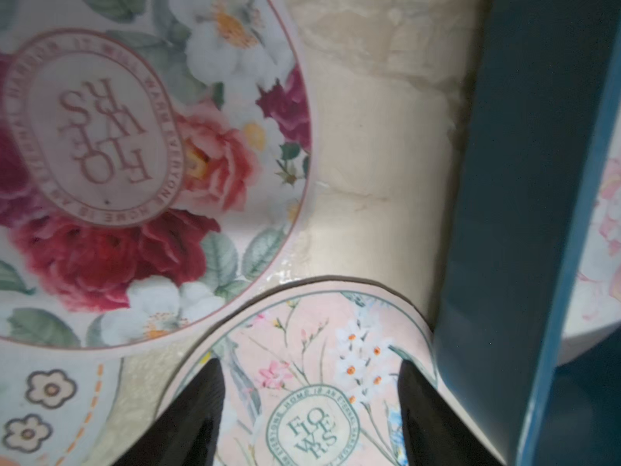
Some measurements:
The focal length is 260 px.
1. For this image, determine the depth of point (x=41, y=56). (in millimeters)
approximately 92 millimeters
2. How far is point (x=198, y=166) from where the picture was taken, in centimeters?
approximately 11.1 centimeters
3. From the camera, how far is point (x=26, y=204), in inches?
approximately 3.9 inches
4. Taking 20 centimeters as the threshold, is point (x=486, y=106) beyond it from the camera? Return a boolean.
false
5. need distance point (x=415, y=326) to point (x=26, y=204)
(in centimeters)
approximately 18.9 centimeters
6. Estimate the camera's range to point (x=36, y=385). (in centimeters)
approximately 11.7 centimeters
